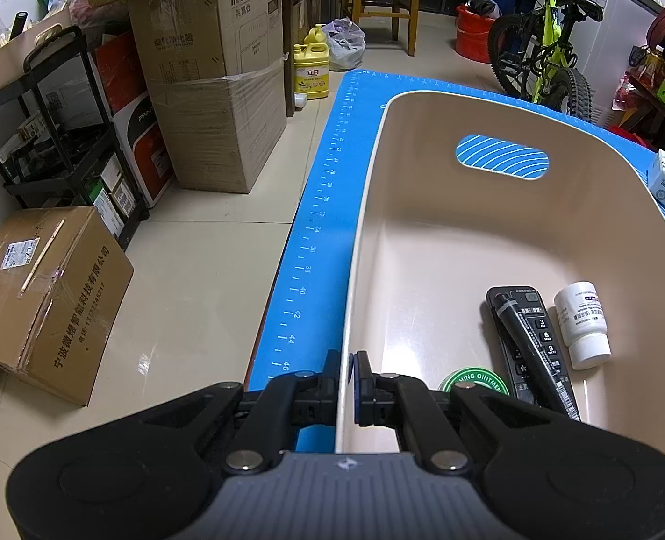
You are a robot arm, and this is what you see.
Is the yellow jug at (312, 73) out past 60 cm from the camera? yes
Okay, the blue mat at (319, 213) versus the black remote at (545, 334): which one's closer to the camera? Closer: the black remote
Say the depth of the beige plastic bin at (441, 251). Its depth is about 27.2 cm.
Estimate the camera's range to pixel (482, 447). 6.2 cm from the camera.
